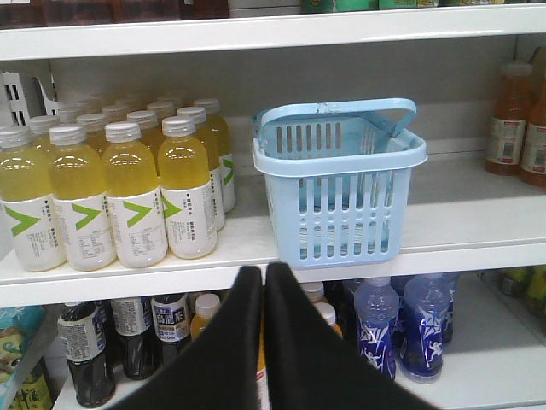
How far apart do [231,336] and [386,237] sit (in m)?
0.47

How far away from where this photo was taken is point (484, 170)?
809 millimetres

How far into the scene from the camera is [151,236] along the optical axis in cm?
53.2

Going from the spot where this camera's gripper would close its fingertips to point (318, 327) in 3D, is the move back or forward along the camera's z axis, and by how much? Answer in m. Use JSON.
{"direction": "back", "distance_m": 0.036}

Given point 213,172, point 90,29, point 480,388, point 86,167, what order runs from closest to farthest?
point 90,29, point 86,167, point 213,172, point 480,388

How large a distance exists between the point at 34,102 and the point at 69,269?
0.41 m

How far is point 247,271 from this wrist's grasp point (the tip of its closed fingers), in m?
0.01

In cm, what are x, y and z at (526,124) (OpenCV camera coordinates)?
(45.5, -11.1, 73.7)

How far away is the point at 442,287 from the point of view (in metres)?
0.68

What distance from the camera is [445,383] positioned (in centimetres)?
71.8

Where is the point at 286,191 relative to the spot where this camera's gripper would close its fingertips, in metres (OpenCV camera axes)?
(0.025, -0.026, 0.351)

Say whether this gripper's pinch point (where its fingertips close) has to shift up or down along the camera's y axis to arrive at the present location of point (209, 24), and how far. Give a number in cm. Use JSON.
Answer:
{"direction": "up", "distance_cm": 19.6}

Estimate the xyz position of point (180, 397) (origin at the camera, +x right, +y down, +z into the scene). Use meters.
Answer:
(-0.012, 0.029, 0.060)

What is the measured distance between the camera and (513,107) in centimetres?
74.2

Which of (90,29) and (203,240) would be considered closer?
(90,29)

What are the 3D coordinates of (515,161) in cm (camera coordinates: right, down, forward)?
(45.2, -4.8, 76.5)

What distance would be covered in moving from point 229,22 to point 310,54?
1.268 feet

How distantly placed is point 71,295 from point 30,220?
107mm

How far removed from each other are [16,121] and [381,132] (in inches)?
26.39

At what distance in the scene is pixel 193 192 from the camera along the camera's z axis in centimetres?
52.3

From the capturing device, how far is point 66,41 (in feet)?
1.40

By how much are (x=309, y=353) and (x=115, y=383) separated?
2.554 feet

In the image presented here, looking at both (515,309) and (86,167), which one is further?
(515,309)

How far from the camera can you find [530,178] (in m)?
0.74

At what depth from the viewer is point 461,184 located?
29.69 inches

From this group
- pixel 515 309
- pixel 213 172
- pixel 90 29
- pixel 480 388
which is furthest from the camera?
pixel 515 309

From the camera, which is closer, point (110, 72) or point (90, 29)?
point (90, 29)
